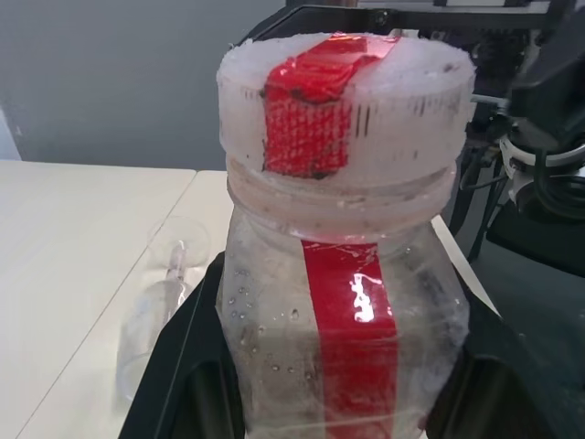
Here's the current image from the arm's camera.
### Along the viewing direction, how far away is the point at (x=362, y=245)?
2.4 in

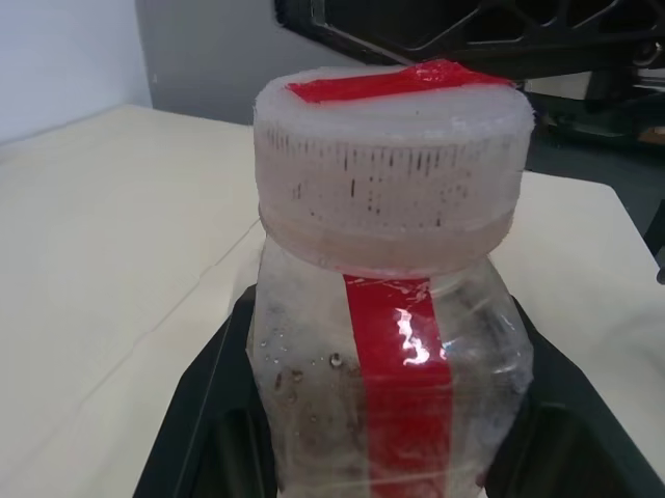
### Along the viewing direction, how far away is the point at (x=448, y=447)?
2.4 in

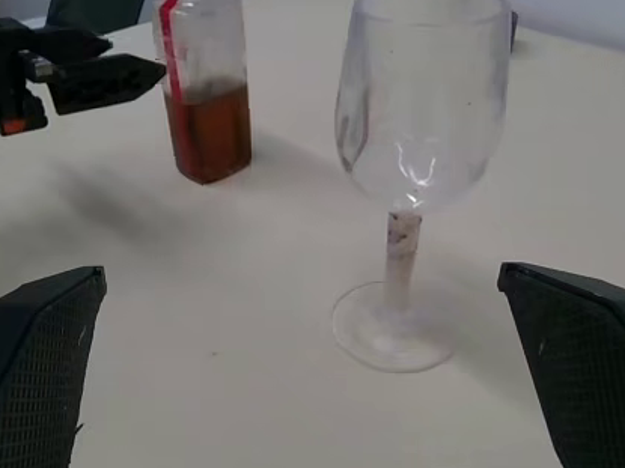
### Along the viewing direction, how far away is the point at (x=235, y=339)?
12.2 in

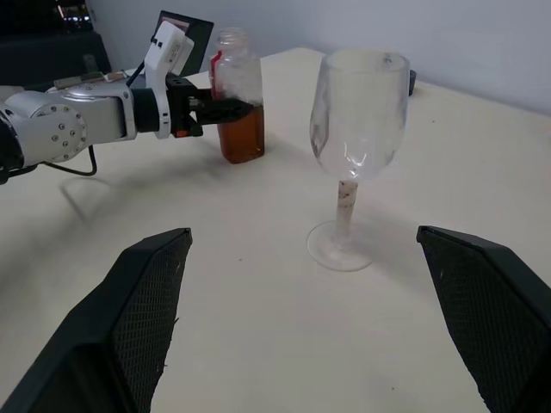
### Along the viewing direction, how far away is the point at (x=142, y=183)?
16.1 in

